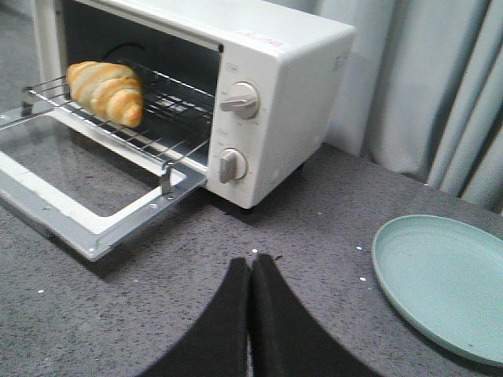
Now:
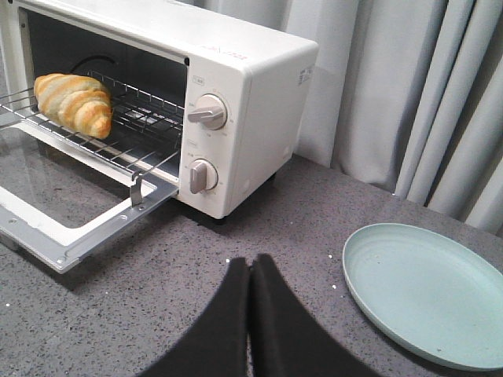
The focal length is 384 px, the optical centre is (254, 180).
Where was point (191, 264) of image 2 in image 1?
[218, 253]
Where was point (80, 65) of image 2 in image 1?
[112, 52]
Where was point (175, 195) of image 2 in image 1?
[204, 185]
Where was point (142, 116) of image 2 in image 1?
[172, 104]
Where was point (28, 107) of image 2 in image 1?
[61, 95]
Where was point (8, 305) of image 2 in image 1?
[41, 291]
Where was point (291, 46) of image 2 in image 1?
[328, 31]
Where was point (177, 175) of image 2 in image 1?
[206, 164]
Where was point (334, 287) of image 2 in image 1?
[363, 279]
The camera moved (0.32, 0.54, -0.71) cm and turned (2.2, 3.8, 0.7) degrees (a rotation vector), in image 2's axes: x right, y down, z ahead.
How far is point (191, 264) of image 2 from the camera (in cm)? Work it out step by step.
Same point in image 1: (218, 253)
Lens distortion: small
With the camera's turn undone = (218, 253) rotated by (-2.2, -3.8, -0.7) degrees = (193, 270)
Shift in y = 270 − 264 = 6 px, too small to triangulate
Estimated depth ≈ 42.4 cm
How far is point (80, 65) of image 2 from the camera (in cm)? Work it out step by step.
Same point in image 1: (112, 52)
Lens distortion: small
With the camera's turn undone = (112, 52) rotated by (-2.2, -3.8, -0.7) degrees = (83, 67)
Shift in x = 83 − 80 = 3 px, too small to triangulate
Estimated depth ≈ 58.6 cm
